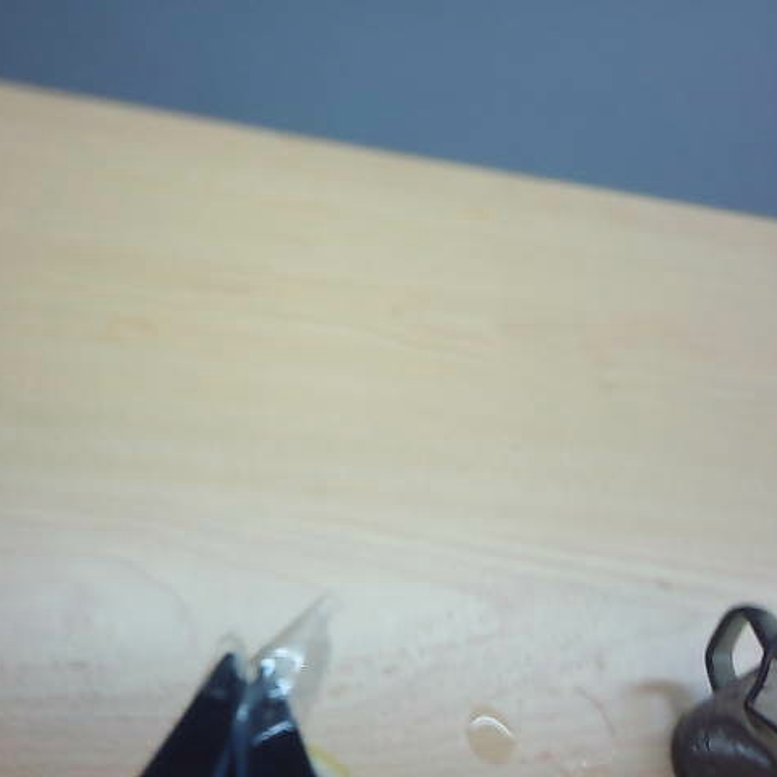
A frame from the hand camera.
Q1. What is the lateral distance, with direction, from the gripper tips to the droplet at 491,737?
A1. Right 7.0 centimetres

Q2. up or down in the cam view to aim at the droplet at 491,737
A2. Down

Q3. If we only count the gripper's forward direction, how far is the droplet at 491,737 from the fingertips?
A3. 10.4 centimetres

